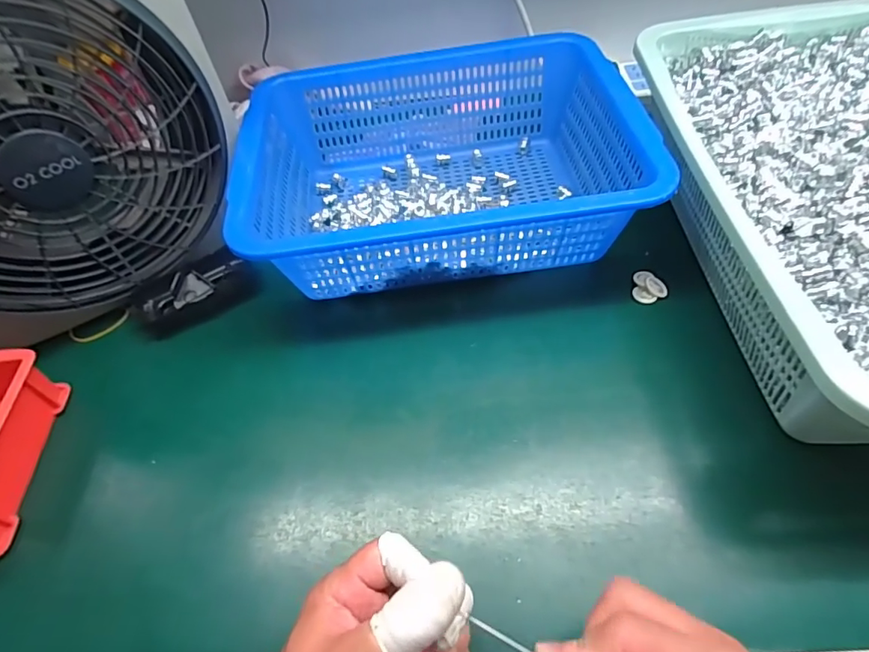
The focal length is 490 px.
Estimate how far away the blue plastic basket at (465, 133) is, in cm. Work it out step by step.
Opposite edges: (223, 230), (677, 165)
Real size ≈ 43.7 cm
Apparent size = √((677 - 223)² + (230 - 165)²) = 459 px
Distance = focal length · real size / apparent size = 490 · 43.7 / 459 = 46.7 cm
